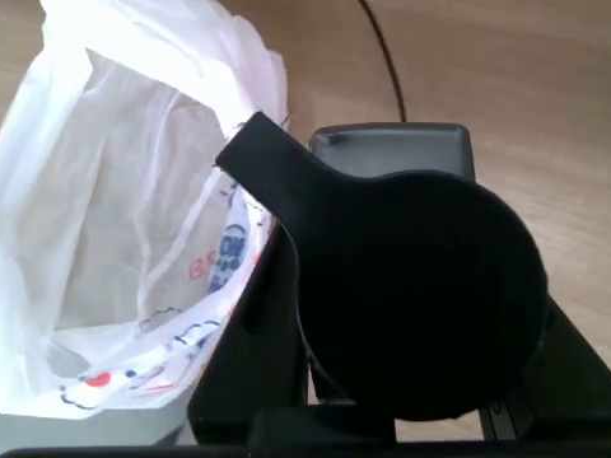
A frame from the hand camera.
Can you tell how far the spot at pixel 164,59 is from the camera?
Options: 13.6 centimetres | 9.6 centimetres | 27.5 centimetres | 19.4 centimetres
27.5 centimetres
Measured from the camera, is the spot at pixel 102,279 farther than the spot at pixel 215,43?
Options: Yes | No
Yes
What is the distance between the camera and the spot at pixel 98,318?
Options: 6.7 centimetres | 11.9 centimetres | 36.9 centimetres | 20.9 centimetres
36.9 centimetres
